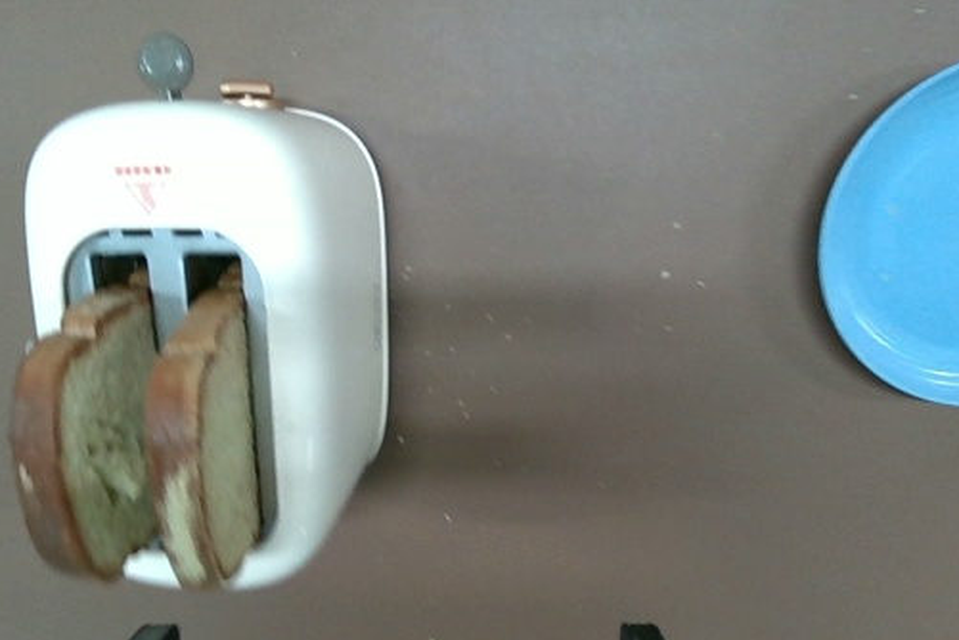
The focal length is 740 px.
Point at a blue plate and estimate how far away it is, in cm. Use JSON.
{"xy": [938, 217], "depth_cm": 42.3}
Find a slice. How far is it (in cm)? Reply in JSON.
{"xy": [81, 384], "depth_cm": 27.1}
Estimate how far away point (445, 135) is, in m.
0.440
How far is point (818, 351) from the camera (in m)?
0.455
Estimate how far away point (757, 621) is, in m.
0.506
